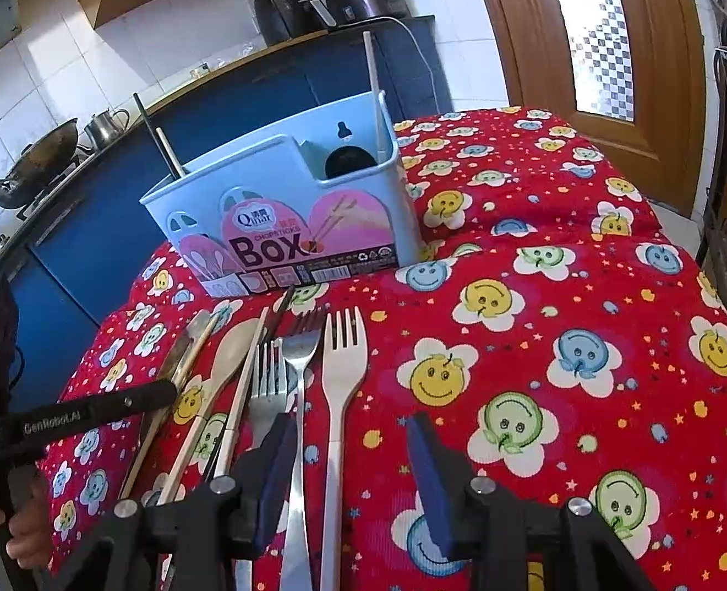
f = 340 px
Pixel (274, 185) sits 19.1cm from the camera.
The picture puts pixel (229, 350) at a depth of 21.2cm.
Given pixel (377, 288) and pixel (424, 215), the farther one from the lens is pixel (424, 215).
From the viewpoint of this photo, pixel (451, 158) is 31.8cm away.
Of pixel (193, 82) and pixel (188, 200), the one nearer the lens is pixel (188, 200).
